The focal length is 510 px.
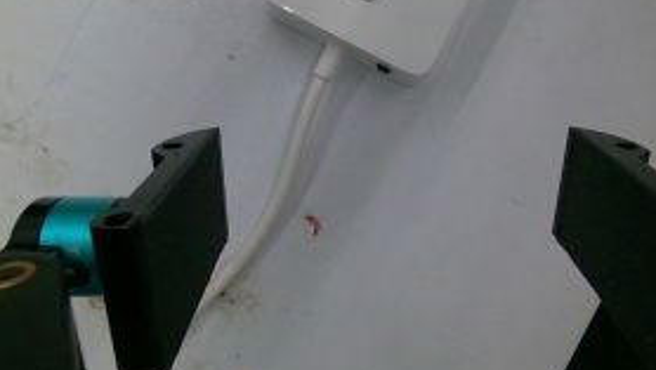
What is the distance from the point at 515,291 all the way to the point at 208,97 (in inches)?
7.16

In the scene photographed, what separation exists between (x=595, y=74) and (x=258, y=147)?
0.174 m

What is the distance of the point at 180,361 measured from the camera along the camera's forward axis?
0.264 meters

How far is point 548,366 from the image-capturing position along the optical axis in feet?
0.844

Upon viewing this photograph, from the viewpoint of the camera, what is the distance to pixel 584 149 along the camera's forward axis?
106mm

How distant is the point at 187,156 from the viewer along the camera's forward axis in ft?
0.315

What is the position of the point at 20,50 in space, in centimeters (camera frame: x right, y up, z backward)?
(-15.5, 6.8, -26.0)

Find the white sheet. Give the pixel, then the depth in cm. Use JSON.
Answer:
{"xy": [506, 53], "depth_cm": 25.1}

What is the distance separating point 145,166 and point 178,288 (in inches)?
7.32

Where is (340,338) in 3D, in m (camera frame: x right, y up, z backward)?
(0.007, -0.076, -0.260)

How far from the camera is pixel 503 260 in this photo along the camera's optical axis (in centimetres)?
25.6

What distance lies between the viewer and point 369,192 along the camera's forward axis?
0.257 metres

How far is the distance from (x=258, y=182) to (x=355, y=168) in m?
0.049

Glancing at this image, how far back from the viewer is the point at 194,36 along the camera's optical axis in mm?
256

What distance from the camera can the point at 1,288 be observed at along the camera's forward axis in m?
0.068
